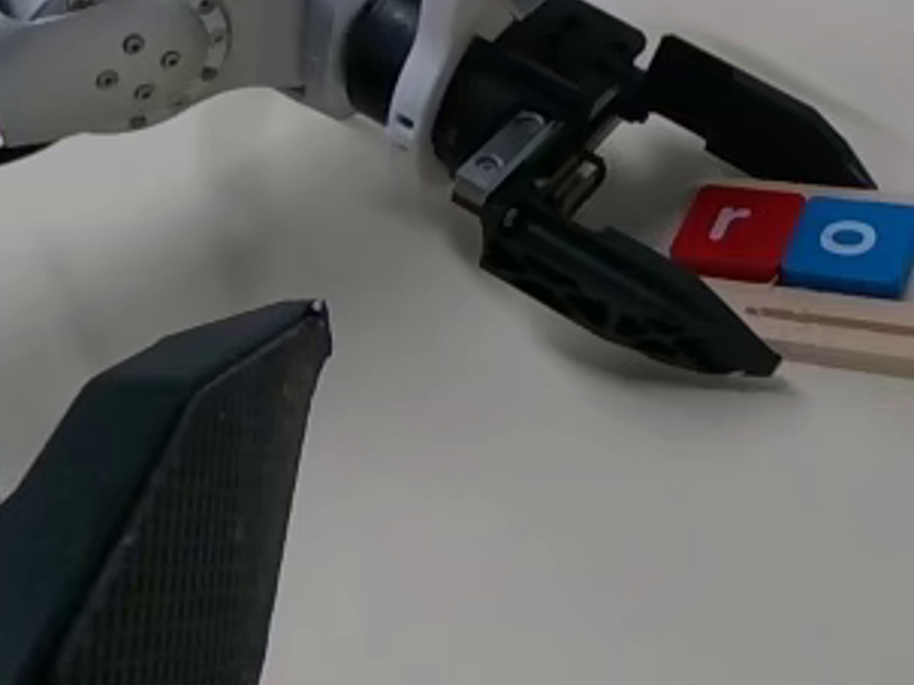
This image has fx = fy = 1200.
Would turning the camera to the right make the blue block at (855, 248) drift toward the edge of the frame?
=> no
In the picture, is moving to the blue block at (855, 248) from the centre a move towards or away from the left edge?
=> away from
